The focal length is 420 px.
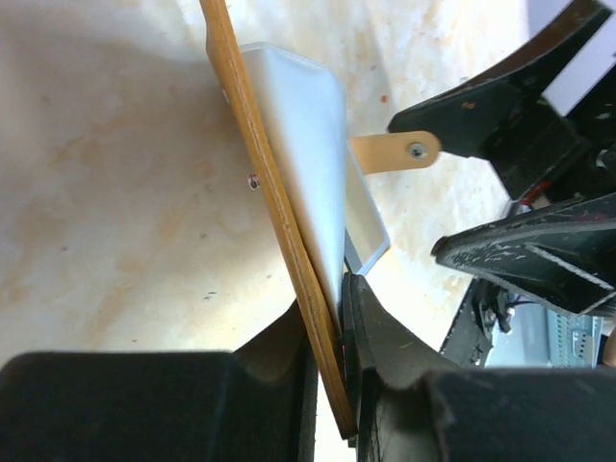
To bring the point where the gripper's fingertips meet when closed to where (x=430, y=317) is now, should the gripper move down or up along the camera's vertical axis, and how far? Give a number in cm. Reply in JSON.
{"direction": "down", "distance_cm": 5.7}

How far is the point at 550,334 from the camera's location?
32.27 inches

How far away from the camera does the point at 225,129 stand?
175 millimetres

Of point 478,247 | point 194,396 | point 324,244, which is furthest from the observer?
point 478,247

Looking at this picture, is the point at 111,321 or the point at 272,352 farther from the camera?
the point at 111,321

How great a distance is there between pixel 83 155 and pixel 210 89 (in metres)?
0.056

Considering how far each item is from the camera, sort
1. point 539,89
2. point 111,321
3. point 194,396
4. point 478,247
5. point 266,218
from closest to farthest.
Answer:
1. point 194,396
2. point 111,321
3. point 478,247
4. point 266,218
5. point 539,89

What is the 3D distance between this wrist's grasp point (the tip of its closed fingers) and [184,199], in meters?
0.067

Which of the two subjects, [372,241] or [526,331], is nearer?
[372,241]

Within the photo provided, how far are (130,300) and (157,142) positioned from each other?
0.057 meters

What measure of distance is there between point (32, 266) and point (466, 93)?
20.7cm

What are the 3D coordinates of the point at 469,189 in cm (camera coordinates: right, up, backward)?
(16.4, 4.3, -41.3)

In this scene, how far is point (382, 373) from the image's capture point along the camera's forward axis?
2.62 inches

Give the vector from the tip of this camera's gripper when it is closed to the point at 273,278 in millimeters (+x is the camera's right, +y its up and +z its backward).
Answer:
(-27, -4, -56)

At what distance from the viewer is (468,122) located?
0.232 metres

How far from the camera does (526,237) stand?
0.165m

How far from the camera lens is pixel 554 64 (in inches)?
8.29

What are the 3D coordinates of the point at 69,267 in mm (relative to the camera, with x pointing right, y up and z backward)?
(-74, -11, -134)

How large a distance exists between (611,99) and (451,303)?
0.239 meters

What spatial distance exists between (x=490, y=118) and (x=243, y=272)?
16.3 cm

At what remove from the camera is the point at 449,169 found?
36.6 cm

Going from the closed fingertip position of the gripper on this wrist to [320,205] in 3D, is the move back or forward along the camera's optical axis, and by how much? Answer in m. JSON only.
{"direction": "back", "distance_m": 0.024}

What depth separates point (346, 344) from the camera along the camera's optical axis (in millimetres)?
99

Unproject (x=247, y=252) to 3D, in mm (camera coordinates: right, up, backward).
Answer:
(-27, -10, -190)

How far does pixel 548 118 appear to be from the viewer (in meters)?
0.220

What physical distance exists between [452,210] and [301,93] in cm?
28.3

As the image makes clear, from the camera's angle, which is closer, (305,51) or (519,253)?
(519,253)
